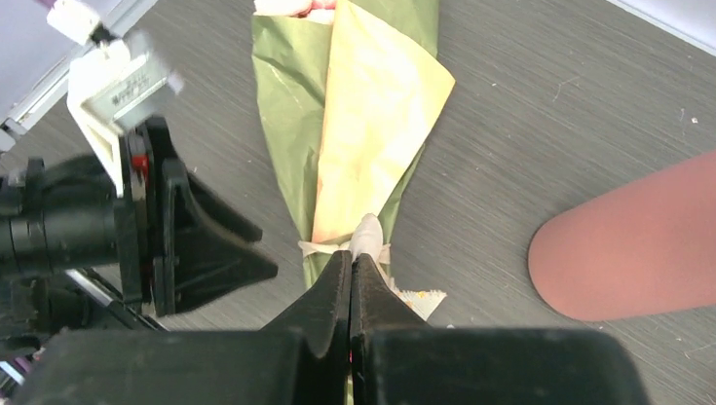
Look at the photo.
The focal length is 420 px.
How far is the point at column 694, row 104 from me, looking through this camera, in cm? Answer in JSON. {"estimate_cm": 55.3}
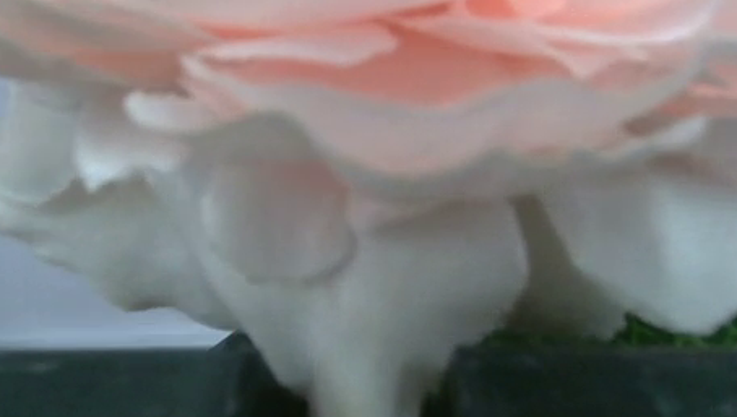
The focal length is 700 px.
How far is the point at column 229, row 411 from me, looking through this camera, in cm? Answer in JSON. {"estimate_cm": 3.3}
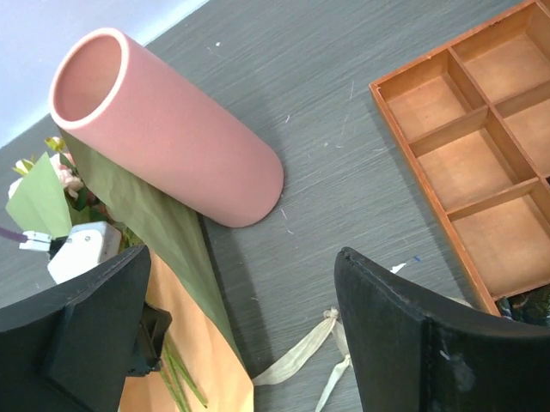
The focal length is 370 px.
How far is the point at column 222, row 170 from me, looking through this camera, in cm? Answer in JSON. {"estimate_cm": 37.4}
